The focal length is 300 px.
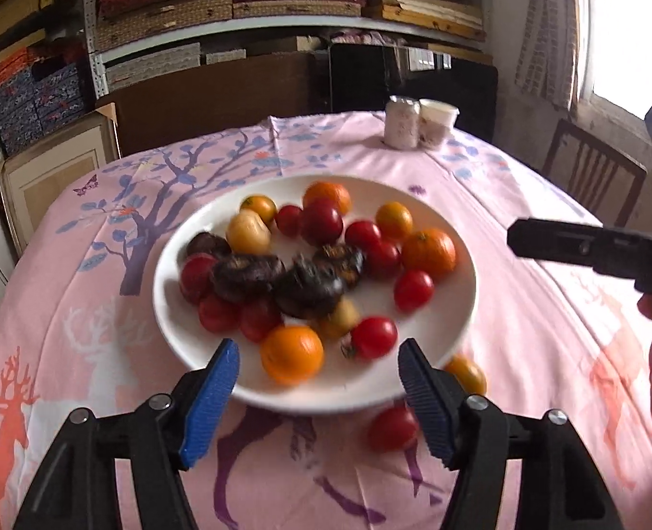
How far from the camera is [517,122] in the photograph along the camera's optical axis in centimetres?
123.0

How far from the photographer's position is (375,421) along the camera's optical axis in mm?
147

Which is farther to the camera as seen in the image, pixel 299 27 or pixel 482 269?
pixel 299 27

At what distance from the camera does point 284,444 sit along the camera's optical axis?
0.151 meters

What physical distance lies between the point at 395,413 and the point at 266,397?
0.071 m

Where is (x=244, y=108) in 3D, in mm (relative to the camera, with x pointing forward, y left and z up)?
(1023, 319, 623)

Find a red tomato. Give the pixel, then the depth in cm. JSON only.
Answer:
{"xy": [392, 427], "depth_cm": 13.9}

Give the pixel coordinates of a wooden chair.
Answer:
[592, 170]

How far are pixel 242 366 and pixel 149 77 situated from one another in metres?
1.218

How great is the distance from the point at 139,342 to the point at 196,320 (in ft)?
0.187

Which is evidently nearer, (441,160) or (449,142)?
(441,160)

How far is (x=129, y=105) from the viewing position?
32.78 inches

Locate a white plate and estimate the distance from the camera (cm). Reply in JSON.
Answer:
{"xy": [452, 319], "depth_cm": 18.9}

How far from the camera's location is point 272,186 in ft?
1.027

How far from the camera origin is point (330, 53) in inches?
36.65

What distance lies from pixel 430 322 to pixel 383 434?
93mm

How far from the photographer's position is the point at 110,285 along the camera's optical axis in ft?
0.782

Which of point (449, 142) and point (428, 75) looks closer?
point (449, 142)

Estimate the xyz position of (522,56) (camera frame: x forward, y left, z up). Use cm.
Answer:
(98.8, -103.5, 108.9)

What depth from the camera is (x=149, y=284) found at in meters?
0.243
